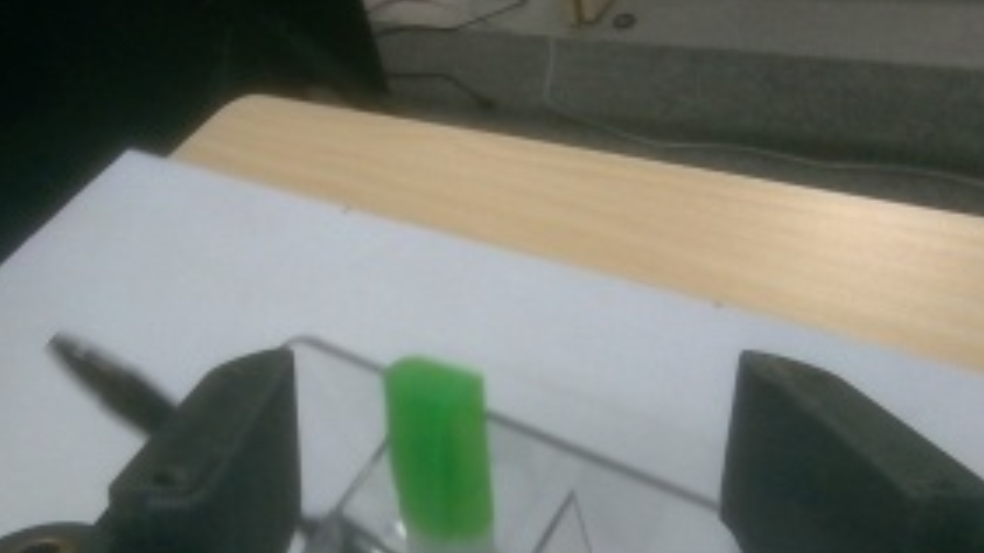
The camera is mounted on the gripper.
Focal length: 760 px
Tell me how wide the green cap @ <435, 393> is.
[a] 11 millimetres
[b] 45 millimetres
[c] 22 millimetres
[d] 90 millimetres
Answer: c
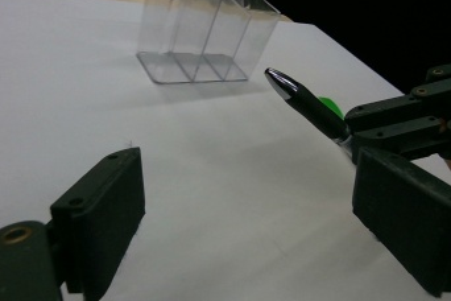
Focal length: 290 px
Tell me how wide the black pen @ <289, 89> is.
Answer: 10 millimetres
